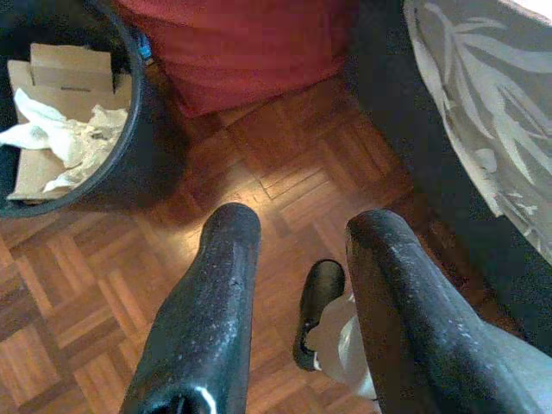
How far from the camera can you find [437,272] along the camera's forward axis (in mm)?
70

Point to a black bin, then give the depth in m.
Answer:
(130, 165), 0.421 m

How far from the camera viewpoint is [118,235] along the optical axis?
0.666 m

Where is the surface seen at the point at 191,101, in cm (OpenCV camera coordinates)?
(-14.9, -18.5, 60.1)

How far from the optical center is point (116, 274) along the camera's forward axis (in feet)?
2.159

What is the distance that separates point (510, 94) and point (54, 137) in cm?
57.1

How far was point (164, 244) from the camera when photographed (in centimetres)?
65.8

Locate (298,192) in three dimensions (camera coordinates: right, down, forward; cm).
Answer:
(4.1, -2.8, 64.8)

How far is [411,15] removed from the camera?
1.226ft

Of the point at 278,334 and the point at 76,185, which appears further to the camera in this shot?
the point at 278,334

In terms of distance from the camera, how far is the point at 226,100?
62.1cm

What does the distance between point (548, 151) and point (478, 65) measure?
10.2 centimetres

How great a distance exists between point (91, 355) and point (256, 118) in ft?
1.779

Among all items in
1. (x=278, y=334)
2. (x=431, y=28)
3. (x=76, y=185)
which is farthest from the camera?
(x=278, y=334)

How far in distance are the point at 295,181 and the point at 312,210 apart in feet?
0.204

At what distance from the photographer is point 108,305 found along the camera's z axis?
0.653 metres

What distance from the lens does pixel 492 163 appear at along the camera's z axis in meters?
0.386

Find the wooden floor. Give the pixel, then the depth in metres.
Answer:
(77, 294), 0.660 metres

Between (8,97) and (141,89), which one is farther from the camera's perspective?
(8,97)
